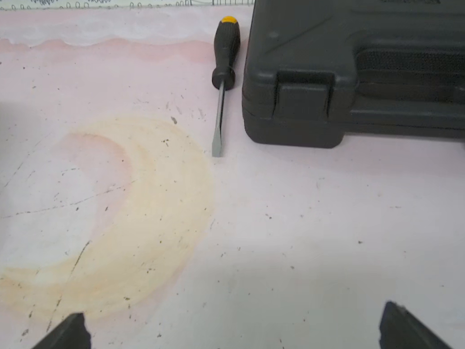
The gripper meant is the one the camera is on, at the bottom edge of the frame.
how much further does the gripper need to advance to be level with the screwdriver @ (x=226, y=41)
Close to 23.2 centimetres.
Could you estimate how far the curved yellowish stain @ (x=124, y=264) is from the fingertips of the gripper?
I estimate 10.6 centimetres.
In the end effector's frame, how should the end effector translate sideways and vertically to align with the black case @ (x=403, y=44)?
Aligning the claw with the black case @ (x=403, y=44) in the tool frame takes 10.8 centimetres right and 6.0 centimetres up.
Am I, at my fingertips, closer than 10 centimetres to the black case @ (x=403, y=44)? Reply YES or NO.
NO
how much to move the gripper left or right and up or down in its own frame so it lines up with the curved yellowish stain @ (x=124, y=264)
The gripper should go 6.5 centimetres left and 4.6 centimetres down.
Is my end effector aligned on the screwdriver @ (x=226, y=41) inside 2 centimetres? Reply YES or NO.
NO
